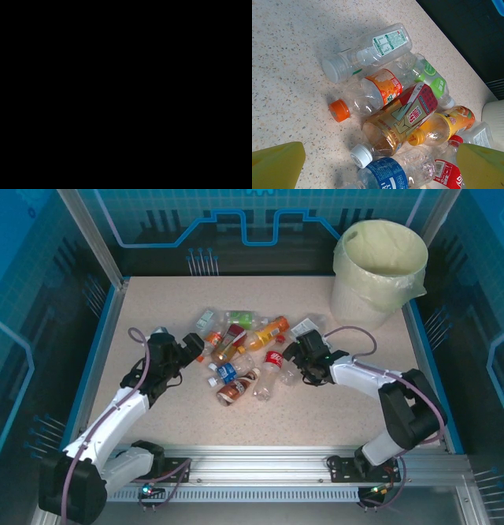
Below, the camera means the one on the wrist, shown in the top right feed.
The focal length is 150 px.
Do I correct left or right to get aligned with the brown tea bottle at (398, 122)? Right, as far as I can tell.
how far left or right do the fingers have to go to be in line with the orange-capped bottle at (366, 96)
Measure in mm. 20 millimeters left, approximately.
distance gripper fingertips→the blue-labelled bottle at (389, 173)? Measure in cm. I'd put it at 13.4 centimeters.
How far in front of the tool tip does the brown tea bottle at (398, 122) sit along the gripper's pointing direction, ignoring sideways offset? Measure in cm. Something like 11.3 centimeters.
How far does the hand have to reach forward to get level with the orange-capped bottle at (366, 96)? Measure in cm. 12.7 centimeters more.
